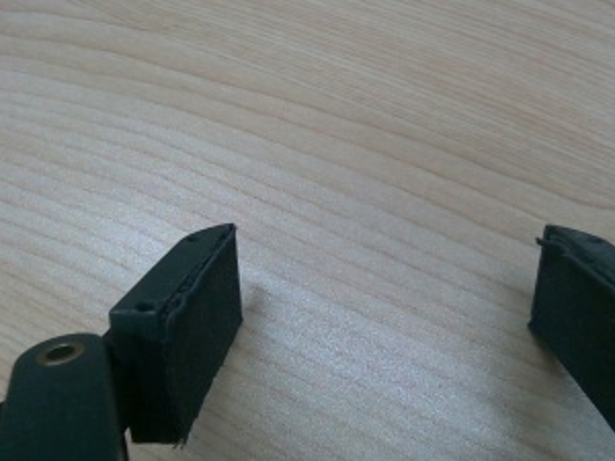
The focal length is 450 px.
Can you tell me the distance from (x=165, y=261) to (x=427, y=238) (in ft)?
0.21

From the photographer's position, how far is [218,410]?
99 millimetres

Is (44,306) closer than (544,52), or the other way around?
(44,306)

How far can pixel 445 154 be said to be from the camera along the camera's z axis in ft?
0.41

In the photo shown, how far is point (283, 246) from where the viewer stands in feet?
0.38

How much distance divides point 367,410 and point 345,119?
0.270ft

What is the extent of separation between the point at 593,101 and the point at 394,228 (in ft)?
0.26

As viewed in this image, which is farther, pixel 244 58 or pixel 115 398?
pixel 244 58

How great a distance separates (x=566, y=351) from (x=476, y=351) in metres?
0.03

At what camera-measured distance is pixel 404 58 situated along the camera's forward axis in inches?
5.72

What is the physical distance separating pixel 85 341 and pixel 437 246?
0.262 feet

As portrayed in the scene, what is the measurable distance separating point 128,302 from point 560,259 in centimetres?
7.1

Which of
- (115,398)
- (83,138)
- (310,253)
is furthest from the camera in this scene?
(83,138)

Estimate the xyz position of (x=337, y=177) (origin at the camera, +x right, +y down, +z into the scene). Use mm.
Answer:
(9, -15, 125)

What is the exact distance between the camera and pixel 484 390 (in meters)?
0.10

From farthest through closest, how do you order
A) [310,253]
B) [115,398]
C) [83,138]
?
[83,138] → [310,253] → [115,398]

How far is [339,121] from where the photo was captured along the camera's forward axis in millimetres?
134

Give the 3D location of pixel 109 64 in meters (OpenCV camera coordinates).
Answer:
(-0.065, -0.055, 0.153)

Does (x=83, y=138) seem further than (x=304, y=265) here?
Yes

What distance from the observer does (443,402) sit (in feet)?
0.31

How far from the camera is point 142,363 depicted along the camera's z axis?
6.4 centimetres

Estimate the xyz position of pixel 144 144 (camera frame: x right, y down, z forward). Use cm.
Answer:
(-4.7, -2.5, 13.5)

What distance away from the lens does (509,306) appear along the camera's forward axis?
0.337ft
